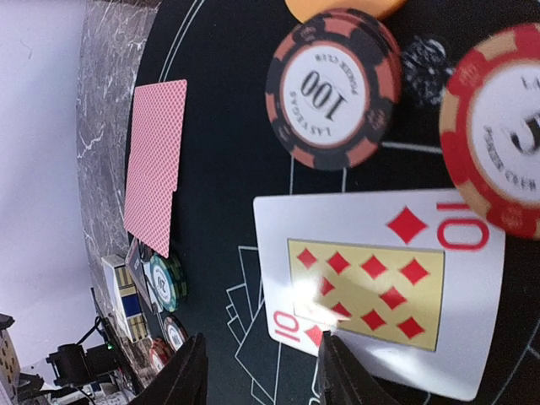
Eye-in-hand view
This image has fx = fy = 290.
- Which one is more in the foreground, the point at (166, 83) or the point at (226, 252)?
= point at (226, 252)
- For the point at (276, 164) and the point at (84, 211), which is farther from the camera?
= point at (84, 211)
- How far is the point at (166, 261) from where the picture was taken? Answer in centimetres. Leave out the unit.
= 17.3
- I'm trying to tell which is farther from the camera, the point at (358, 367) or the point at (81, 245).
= point at (81, 245)
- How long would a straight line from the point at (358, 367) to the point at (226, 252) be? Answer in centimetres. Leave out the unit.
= 8.3
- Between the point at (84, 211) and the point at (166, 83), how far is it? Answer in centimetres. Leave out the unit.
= 45.5
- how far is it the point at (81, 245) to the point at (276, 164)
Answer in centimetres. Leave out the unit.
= 67.2
